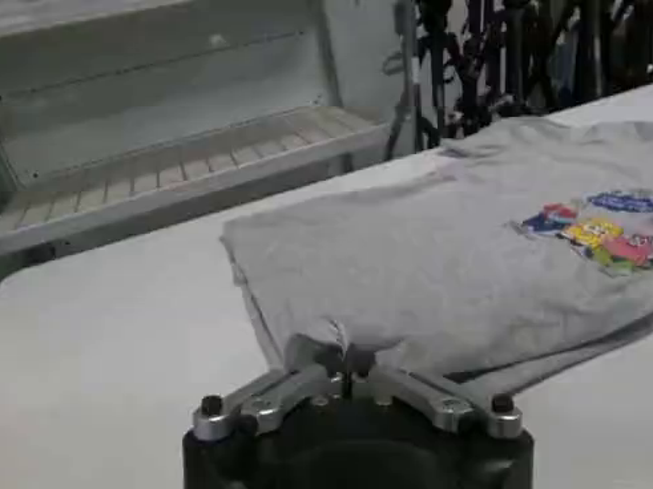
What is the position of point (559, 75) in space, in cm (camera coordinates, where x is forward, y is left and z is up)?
(152.8, -80.1, 58.4)

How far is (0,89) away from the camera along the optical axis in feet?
3.394

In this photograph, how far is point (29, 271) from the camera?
0.527 m

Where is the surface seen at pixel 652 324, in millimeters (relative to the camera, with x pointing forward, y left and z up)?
(299, -220, -54)

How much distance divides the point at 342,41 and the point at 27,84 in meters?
0.838

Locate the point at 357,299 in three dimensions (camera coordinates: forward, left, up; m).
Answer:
(0.371, -0.025, -0.047)

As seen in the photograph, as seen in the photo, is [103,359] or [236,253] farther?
[236,253]

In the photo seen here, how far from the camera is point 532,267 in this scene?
0.374 metres

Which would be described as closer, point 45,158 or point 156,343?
point 156,343

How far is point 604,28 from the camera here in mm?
1327

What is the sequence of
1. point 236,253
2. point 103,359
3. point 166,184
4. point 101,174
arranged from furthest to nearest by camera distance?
point 101,174 > point 166,184 > point 236,253 > point 103,359

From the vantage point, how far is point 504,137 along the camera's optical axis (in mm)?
663

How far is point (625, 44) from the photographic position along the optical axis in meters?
1.340

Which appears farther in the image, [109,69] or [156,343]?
[109,69]

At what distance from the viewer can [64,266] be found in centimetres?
52.4

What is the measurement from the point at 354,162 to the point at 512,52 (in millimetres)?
538

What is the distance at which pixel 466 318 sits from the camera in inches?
12.96

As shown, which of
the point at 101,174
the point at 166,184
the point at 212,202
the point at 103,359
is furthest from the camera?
the point at 212,202

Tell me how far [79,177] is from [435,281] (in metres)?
1.034

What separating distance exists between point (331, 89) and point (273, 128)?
253 mm

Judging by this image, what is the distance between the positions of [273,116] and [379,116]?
1.141 ft

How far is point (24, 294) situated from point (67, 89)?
0.816 meters

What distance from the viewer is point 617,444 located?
229 millimetres
